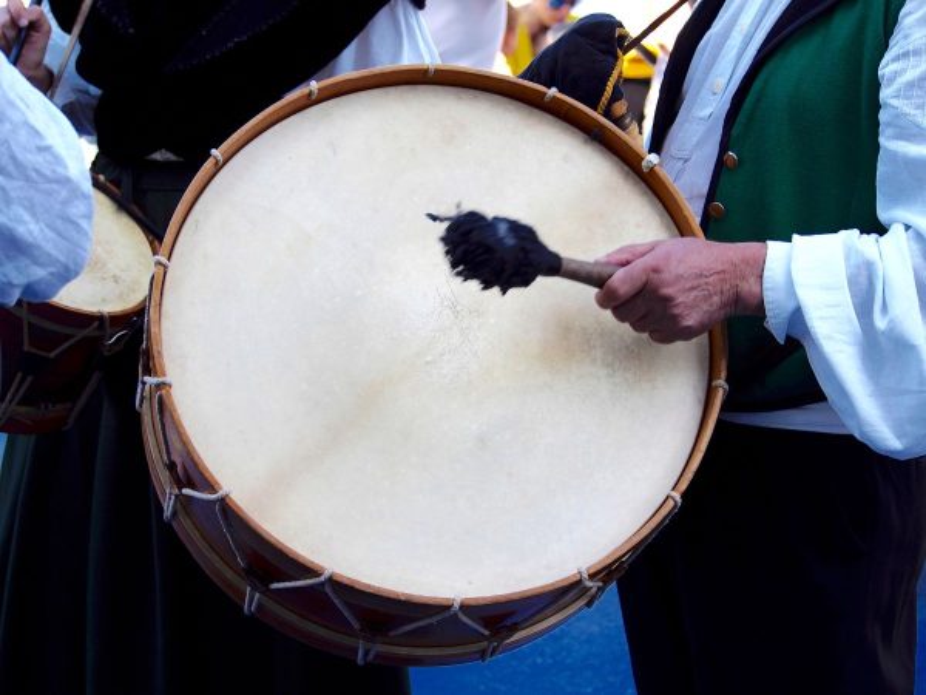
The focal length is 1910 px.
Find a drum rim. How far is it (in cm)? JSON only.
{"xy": [525, 98], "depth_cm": 176.1}
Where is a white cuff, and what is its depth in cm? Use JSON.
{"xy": [778, 289], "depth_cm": 165.1}
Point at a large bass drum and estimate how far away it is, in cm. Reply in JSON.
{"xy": [415, 368], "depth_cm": 168.8}
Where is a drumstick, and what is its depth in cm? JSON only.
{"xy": [508, 254], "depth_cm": 158.5}
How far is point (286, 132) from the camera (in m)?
1.716
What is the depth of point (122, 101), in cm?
211.2
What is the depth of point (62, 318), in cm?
196.7
